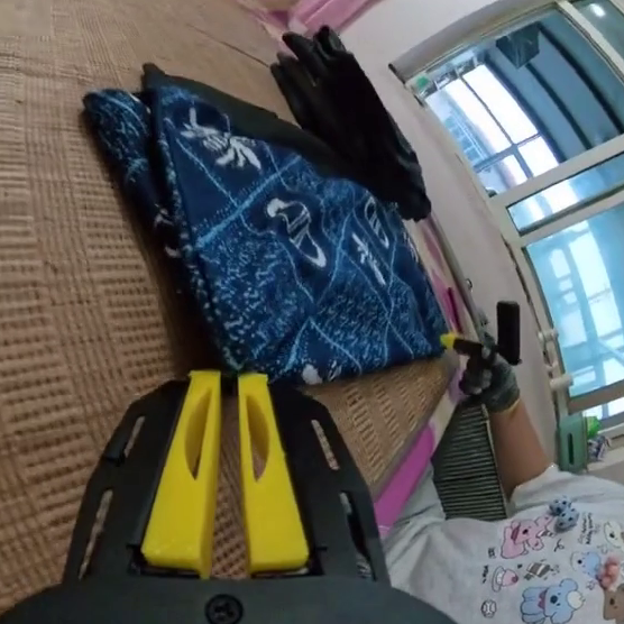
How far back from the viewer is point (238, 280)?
0.220 m

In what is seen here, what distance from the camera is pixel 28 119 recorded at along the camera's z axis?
0.158 meters

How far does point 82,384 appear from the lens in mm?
135

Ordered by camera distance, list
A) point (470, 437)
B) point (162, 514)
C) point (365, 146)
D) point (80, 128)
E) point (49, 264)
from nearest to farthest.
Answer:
point (162, 514), point (49, 264), point (80, 128), point (365, 146), point (470, 437)

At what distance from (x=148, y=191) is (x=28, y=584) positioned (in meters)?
0.251

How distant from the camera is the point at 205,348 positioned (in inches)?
8.43

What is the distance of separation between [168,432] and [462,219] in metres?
1.574

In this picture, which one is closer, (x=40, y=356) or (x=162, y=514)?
(x=162, y=514)

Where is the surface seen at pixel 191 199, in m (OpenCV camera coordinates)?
(-0.081, -0.082, 0.208)

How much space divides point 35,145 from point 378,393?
433 mm

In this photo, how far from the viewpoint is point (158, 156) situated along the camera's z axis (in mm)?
206

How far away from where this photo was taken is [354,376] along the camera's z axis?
35.9cm

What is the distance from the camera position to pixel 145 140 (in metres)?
0.207

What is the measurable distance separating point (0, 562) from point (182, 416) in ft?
0.394

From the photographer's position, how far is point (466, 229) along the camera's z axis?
138.6 centimetres

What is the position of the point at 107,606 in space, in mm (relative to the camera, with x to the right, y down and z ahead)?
(-32, 50, 30)

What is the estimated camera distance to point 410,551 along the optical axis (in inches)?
19.04

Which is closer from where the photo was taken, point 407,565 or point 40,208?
point 40,208

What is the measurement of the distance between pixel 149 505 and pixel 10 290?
15.1 cm

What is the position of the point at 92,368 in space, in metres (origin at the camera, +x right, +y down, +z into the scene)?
(-0.120, 0.028, 0.143)

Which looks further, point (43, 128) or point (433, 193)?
point (433, 193)

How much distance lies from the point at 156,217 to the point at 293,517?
210mm

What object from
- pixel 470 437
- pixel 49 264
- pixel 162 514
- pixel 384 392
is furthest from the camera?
pixel 470 437
